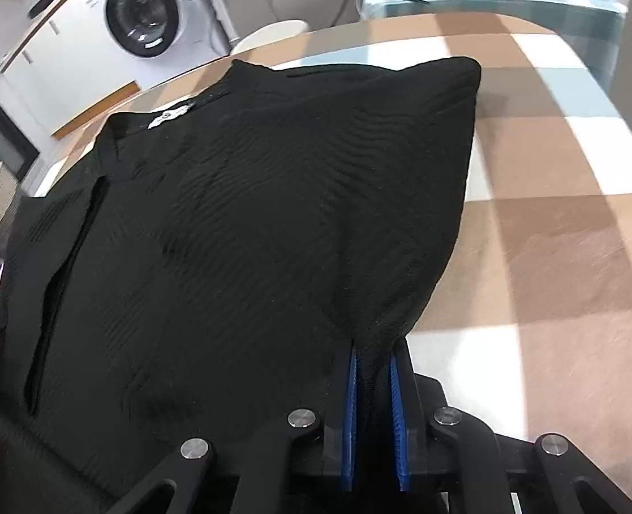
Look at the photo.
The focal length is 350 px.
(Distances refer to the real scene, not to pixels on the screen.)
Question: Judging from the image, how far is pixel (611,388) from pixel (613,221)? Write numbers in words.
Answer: nine centimetres

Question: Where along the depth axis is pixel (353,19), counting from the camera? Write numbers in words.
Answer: one hundred twenty-five centimetres

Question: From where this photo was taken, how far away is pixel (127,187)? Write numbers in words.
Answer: twenty-seven centimetres

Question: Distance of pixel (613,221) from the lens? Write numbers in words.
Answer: thirteen centimetres

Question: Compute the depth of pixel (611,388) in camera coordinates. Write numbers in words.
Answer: ten centimetres

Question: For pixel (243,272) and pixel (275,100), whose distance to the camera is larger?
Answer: pixel (275,100)

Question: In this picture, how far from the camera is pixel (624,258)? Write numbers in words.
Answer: twelve centimetres

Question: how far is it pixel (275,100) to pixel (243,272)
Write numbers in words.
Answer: sixteen centimetres

